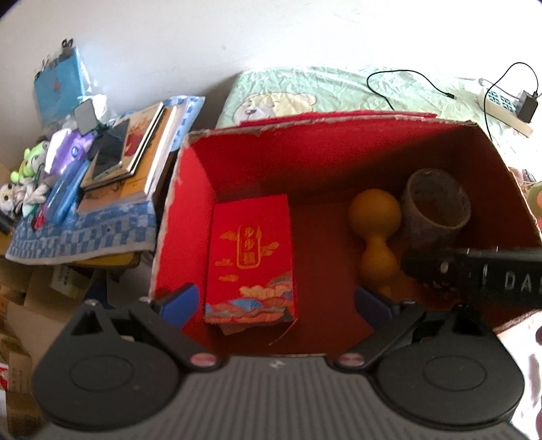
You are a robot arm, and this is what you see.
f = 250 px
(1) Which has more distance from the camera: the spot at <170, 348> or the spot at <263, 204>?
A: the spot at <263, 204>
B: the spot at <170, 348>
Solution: A
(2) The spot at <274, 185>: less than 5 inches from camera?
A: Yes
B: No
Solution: B
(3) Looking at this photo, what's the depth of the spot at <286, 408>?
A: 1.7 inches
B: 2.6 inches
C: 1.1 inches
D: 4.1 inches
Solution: A
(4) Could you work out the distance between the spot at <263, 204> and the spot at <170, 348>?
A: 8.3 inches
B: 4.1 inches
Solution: A
